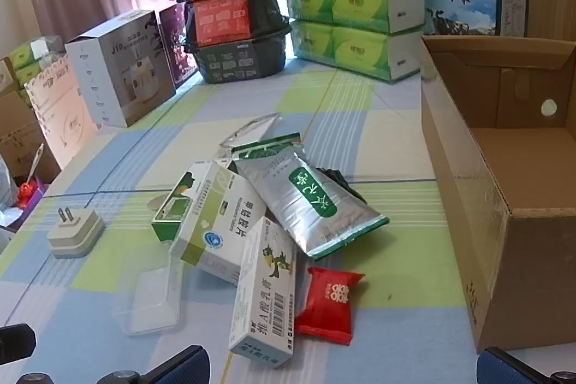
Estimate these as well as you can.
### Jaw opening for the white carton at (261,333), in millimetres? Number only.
43

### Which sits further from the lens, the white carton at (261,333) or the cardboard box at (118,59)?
cardboard box

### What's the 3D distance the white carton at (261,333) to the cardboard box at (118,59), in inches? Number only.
22.5

